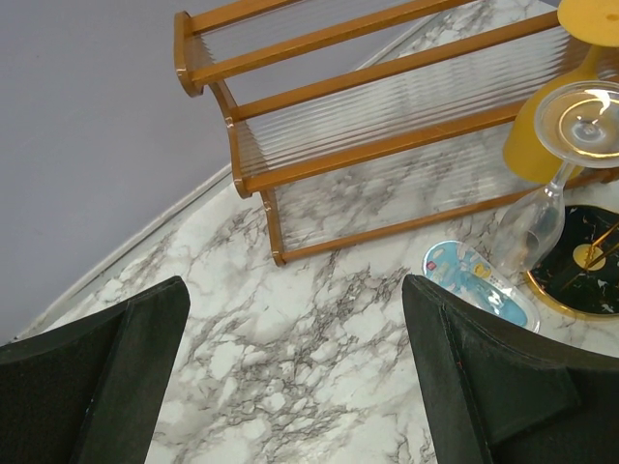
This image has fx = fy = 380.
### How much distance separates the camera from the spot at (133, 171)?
That's 0.593m.

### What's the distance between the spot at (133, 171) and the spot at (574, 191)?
I get 0.657m.

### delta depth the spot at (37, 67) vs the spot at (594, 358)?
Approximately 0.358m.

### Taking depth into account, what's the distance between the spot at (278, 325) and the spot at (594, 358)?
Close to 0.499m.

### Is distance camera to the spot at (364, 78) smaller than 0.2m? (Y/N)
N

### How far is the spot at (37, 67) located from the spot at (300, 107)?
Roughly 0.312m.

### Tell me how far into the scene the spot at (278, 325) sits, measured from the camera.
About 0.546m from the camera.

